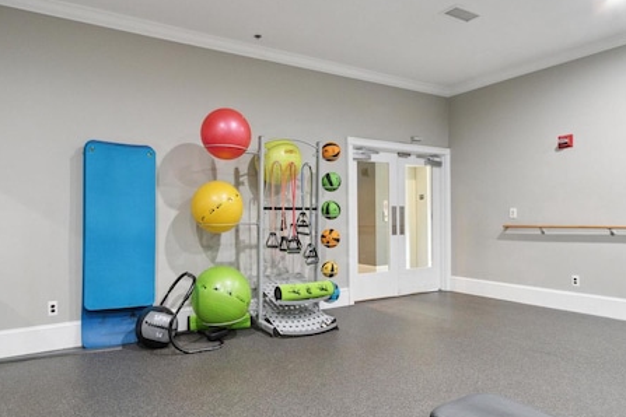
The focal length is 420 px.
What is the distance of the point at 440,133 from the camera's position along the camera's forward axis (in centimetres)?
672

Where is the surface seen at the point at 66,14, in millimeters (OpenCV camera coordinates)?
(-2280, -1794, 3659)

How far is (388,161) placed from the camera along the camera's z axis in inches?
241

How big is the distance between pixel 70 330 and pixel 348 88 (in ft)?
14.1

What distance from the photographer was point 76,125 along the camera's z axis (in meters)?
3.70

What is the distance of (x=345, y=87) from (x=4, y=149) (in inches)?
156

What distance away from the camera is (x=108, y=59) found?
388 centimetres

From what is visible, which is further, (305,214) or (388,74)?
(388,74)

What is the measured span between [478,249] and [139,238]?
4738 millimetres

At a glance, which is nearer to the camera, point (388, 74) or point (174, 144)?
point (174, 144)

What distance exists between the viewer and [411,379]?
3.12 metres

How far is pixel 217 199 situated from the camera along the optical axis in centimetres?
387

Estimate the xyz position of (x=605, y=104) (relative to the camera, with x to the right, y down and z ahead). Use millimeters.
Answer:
(3317, -1199, 5106)

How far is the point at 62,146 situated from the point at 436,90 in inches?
208

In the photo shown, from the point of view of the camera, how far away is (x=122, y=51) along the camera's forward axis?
3956 mm

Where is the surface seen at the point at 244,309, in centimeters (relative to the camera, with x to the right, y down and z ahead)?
(-66, 95, 393)

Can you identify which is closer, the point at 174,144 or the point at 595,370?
the point at 595,370

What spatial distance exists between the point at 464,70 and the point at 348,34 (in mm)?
2152

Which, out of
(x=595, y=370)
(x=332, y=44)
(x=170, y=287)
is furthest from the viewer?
(x=332, y=44)

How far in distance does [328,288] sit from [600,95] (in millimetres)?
3877

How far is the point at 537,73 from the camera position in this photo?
573 centimetres

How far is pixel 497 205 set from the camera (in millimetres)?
6145

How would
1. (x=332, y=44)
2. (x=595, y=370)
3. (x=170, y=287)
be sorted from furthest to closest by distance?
(x=332, y=44) > (x=170, y=287) > (x=595, y=370)
